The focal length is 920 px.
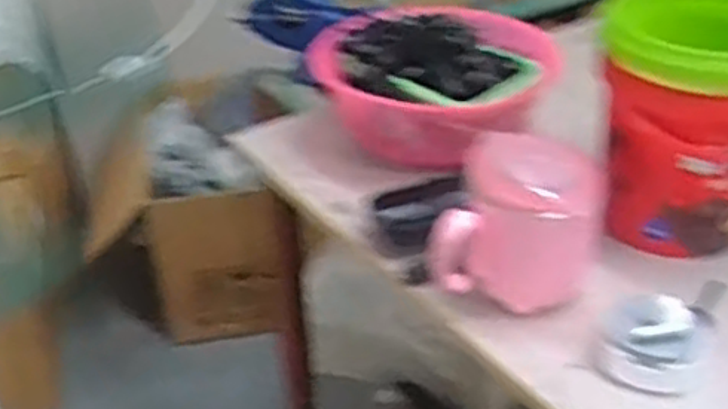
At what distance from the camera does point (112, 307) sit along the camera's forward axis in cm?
166.4

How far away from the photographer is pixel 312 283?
3.872 feet

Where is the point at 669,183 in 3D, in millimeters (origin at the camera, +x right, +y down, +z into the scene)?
(203, -14, 611)

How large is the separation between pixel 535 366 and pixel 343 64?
32.7cm

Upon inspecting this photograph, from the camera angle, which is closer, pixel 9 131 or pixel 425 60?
pixel 425 60

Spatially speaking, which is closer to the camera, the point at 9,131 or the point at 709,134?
the point at 709,134

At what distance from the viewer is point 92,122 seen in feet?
6.26

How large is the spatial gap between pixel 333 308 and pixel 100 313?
0.64 meters

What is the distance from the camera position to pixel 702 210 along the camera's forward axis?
61.3 cm

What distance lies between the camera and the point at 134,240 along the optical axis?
1699 millimetres

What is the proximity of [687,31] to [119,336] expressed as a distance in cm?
121.7

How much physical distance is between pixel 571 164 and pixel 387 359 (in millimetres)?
706

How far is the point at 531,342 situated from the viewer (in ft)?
1.89

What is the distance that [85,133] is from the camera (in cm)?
193.1

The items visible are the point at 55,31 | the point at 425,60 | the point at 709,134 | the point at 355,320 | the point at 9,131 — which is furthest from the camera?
the point at 55,31

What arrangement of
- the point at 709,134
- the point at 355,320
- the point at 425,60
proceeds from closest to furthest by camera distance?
the point at 709,134
the point at 425,60
the point at 355,320

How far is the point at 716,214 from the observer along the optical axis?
615mm

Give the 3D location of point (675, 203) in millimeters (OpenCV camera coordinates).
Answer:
(209, -1, 618)

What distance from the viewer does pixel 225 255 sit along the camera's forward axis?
1621mm

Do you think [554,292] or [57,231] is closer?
[554,292]

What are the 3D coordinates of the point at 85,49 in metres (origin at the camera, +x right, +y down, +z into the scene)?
(-0.583, -0.323, 1.927)

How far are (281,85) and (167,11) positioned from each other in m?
0.95

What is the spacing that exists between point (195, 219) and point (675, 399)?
3.882 feet
